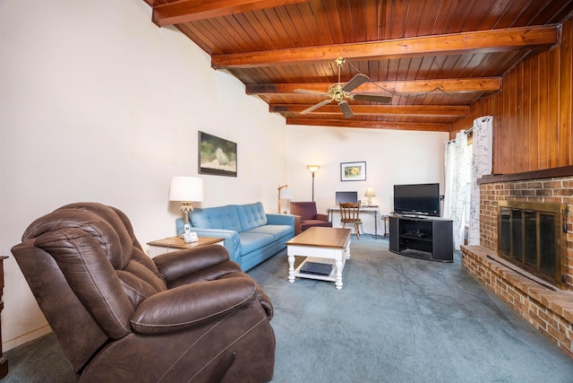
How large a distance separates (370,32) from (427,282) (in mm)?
2903

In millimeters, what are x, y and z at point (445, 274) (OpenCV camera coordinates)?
(2033, 1053, 3020)

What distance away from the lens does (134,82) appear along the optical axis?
7.89 feet

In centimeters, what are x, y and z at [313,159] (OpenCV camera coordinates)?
(71, -84, 614)

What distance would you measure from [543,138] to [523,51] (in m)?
1.06

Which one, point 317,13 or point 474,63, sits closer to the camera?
point 317,13

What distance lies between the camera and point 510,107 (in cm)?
307

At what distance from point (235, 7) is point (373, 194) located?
4483mm

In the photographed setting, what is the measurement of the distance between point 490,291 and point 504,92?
8.68 feet

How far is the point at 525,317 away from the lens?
76.1 inches

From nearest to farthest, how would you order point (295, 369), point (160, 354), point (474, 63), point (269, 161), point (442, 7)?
point (160, 354) < point (295, 369) < point (442, 7) < point (474, 63) < point (269, 161)

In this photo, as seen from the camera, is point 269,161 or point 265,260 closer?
point 265,260

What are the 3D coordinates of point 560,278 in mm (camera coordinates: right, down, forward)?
(2129, 676, 1838)

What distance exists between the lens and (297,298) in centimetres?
233

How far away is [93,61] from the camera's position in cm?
205

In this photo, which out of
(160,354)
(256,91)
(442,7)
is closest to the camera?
(160,354)

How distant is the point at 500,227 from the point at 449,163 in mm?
2296

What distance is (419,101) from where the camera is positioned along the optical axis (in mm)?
4234

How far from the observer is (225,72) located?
385 cm

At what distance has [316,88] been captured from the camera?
389cm

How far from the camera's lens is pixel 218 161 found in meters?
3.71

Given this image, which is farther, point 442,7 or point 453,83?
point 453,83

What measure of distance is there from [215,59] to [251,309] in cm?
348
